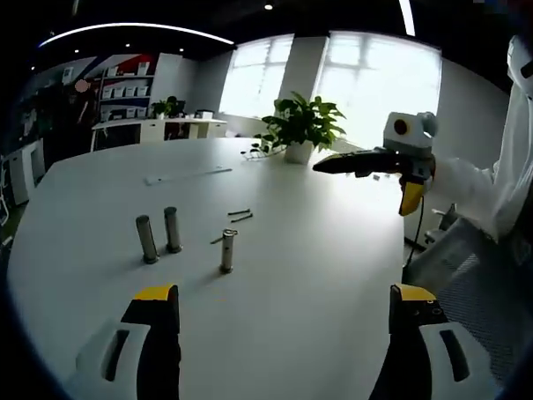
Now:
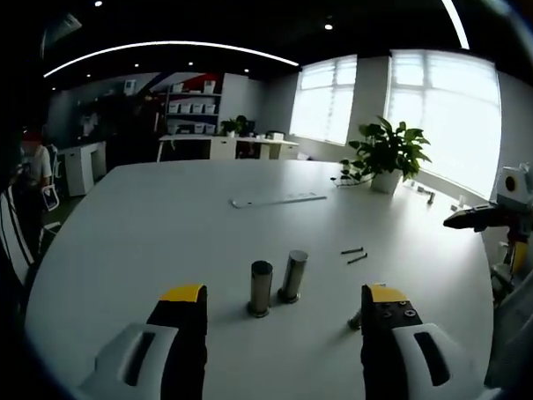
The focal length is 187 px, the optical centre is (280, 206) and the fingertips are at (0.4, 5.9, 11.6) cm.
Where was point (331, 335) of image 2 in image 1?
[203, 277]
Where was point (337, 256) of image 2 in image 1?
[224, 217]
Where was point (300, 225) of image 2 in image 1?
[199, 194]
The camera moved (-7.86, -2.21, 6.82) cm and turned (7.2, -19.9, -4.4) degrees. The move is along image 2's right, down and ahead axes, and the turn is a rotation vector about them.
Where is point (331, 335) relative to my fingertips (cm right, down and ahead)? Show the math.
Same point in image 1: (203, 277)
Lens distortion: too large to triangulate
Depth by eye ≈ 15.6 cm
Right of the camera ≈ 5.3 cm
Down from the camera ≈ 13.4 cm
Offset = (right, down, depth) − fingertips = (5.3, 13.4, 15.6) − (0.4, 5.9, 11.6) = (4.9, 7.5, 4.0) cm
Between the fingers? no
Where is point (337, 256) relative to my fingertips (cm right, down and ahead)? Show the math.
Same point in image 1: (224, 217)
Lens distortion: too large to triangulate
Depth by eye ≈ 29.3 cm
Right of the camera ≈ 9.6 cm
Down from the camera ≈ 8.3 cm
Offset = (right, down, depth) − fingertips = (9.6, 8.3, 29.3) − (0.4, 5.9, 11.6) = (9.2, 2.4, 17.7) cm
Between the fingers? no
